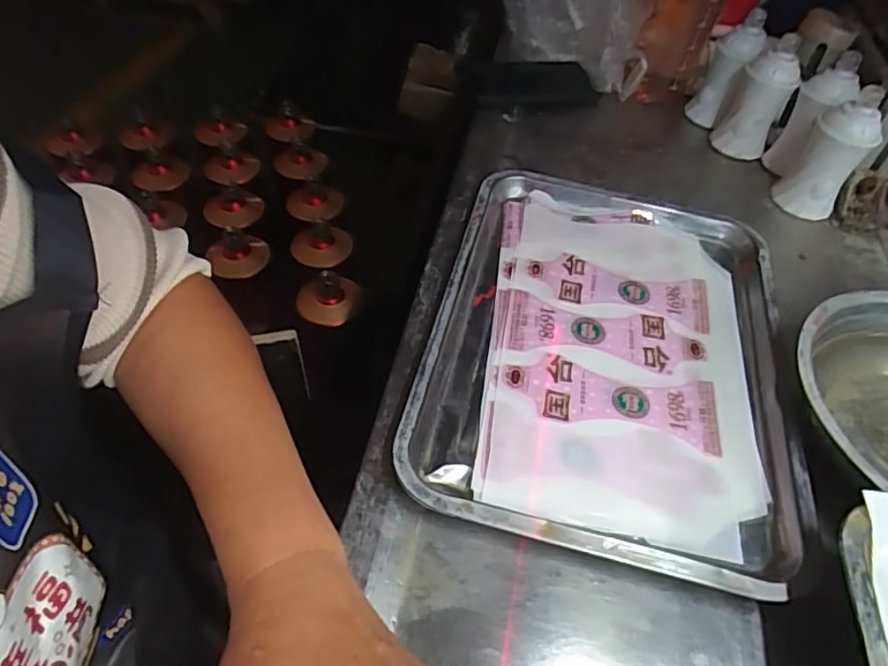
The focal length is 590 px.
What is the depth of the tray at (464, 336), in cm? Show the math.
Edge pixels: (403, 408), (814, 523)
True size ≈ 32.2 cm
Size in the image = √((814 - 403)² + (523 - 408)²) = 427 px
Distance = focal length × true size / size in the image = 590 × 32.2 / 427 = 44.5 cm
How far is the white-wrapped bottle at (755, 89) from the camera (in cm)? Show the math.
Edge pixels: (794, 33), (729, 157)
True size ≈ 14.8 cm
Size in the image = √((794 - 729)² + (157 - 33)²) = 140 px
Distance = focal length × true size / size in the image = 590 × 14.8 / 140 = 62.4 cm
